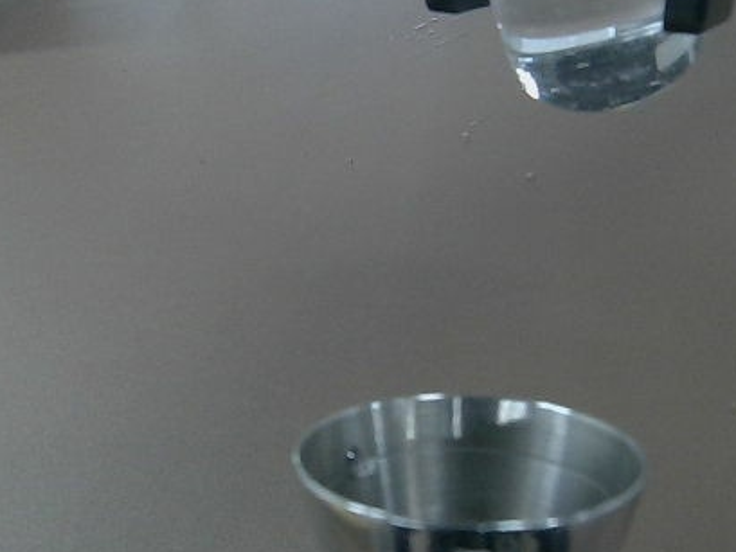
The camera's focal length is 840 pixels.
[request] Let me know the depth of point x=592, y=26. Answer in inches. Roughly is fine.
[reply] I'd say 6 inches.
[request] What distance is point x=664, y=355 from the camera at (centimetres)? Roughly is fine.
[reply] About 32 centimetres.
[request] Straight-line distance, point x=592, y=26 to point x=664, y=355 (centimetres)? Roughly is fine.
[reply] About 20 centimetres.
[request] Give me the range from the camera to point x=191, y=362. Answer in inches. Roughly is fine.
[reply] Roughly 15 inches.
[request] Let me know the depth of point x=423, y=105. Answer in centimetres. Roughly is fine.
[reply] The depth is 51 centimetres.
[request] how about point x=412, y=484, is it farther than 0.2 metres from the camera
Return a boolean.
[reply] False
